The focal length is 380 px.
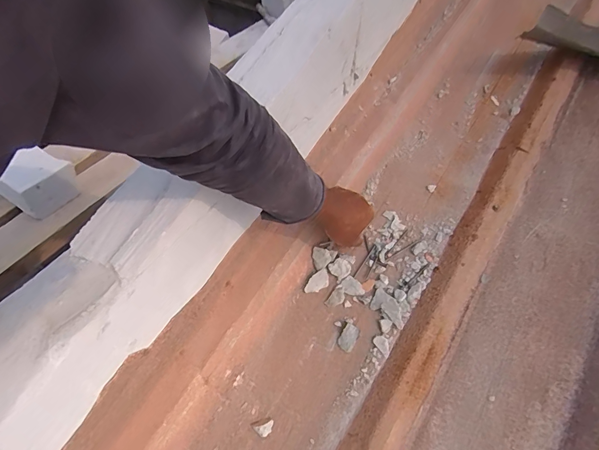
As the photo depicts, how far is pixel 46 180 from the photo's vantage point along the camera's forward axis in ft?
2.683

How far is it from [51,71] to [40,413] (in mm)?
354

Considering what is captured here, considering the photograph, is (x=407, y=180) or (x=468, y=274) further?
(x=407, y=180)

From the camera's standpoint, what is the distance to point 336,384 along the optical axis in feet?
1.945

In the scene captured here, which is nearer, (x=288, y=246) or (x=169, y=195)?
(x=169, y=195)

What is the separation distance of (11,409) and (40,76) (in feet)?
1.064

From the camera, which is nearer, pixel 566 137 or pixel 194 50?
pixel 194 50

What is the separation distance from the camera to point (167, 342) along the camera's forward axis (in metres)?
0.536

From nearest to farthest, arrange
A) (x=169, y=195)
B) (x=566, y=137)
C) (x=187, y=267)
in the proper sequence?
(x=169, y=195) → (x=187, y=267) → (x=566, y=137)

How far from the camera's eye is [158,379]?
1.809 ft

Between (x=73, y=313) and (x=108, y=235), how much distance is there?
94 mm

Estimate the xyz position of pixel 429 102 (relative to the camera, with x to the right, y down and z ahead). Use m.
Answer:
(0.293, -0.277, 0.852)

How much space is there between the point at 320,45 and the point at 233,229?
1.022 ft

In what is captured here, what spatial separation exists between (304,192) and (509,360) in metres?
0.428

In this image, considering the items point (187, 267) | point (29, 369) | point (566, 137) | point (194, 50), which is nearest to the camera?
point (194, 50)

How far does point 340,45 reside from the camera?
624 mm

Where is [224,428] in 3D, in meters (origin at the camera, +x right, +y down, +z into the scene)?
(-0.114, 0.306, 0.568)

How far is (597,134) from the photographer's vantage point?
77.0 centimetres

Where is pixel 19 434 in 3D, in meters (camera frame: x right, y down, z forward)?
(-0.273, 0.204, 0.368)

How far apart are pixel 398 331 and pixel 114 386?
0.421 metres

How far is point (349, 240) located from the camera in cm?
62.0

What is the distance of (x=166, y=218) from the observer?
443 millimetres

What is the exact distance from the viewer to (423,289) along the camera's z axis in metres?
0.643
